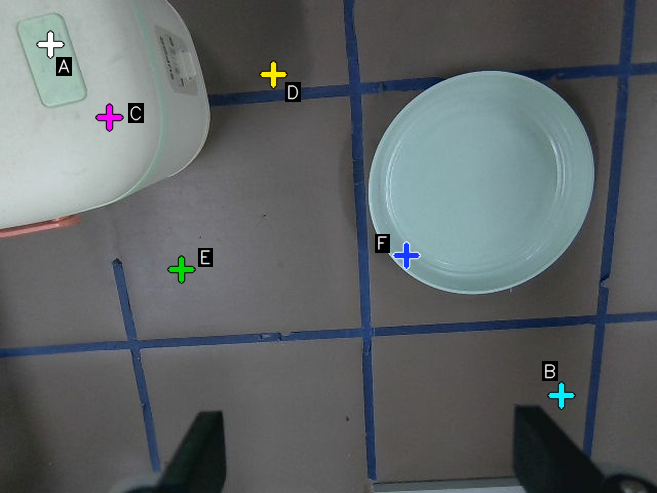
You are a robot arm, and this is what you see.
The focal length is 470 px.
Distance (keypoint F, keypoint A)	0.317 m
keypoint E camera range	0.475 m
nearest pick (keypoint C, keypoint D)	Keypoint C
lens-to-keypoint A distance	0.244 m
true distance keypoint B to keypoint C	0.496 m
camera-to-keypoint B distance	0.504 m
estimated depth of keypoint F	0.448 m
